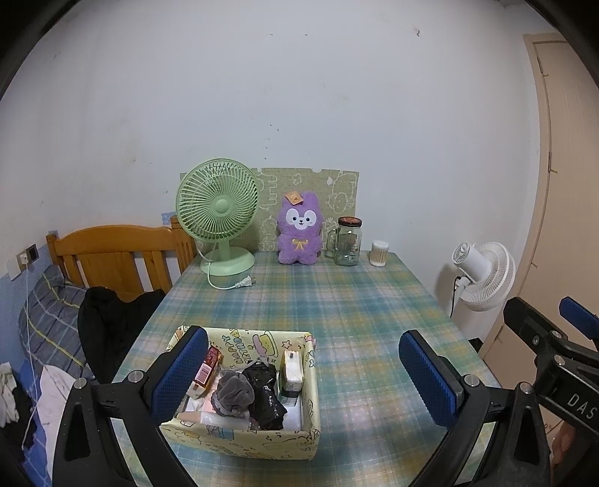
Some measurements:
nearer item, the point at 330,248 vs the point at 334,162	the point at 334,162
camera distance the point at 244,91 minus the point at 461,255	-13.6 centimeters
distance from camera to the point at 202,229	52.1 centimeters
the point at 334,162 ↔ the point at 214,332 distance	60.9 centimeters
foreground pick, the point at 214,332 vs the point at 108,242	the point at 214,332
